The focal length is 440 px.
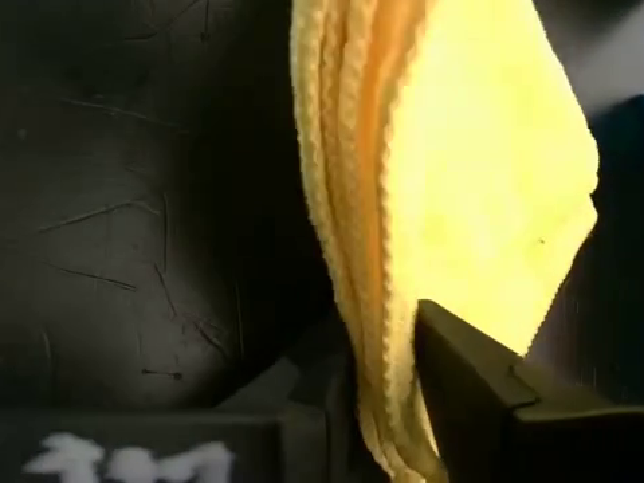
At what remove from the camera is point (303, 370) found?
0.069m

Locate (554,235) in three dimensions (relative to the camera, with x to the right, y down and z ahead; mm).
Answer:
(79, -2, 144)

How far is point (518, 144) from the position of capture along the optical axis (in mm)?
139

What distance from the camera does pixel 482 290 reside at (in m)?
0.118

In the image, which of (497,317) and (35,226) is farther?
(497,317)

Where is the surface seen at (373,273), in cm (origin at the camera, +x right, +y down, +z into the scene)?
(1.1, 0.6, 8.8)

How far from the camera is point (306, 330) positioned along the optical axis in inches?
3.85

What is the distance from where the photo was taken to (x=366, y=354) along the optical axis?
0.089 meters

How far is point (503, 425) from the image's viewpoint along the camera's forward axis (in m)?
0.059

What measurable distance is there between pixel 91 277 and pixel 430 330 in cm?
6.5

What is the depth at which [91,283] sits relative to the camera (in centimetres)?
7.8

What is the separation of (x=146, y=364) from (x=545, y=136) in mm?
139

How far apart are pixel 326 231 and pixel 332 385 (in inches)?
1.39

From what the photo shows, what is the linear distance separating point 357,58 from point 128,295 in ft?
0.209

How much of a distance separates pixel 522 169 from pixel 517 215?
0.016 metres

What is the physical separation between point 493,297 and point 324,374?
70 mm

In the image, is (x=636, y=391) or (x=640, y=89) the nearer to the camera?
(x=636, y=391)

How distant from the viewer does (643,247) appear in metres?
0.202

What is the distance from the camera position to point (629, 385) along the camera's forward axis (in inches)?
6.50

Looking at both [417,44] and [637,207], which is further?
[637,207]

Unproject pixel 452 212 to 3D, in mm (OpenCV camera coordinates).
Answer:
(35, -8, 116)

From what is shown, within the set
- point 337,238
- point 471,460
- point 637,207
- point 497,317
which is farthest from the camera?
point 637,207

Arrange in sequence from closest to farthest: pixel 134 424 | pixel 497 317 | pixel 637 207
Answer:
pixel 134 424
pixel 497 317
pixel 637 207
